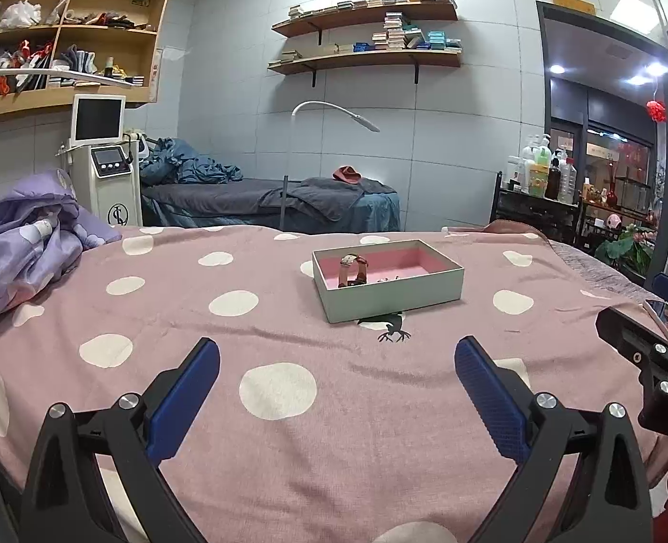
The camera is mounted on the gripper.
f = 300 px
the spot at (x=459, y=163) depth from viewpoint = 140 centimetres
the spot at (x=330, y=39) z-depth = 147 centimetres
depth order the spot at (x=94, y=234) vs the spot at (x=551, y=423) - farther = The spot at (x=94, y=234)
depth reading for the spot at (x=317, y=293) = 44 centimetres
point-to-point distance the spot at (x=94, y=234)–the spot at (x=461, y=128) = 162 centimetres
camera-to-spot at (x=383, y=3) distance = 108 centimetres
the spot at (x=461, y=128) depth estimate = 133 centimetres
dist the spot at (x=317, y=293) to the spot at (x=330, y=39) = 184 centimetres
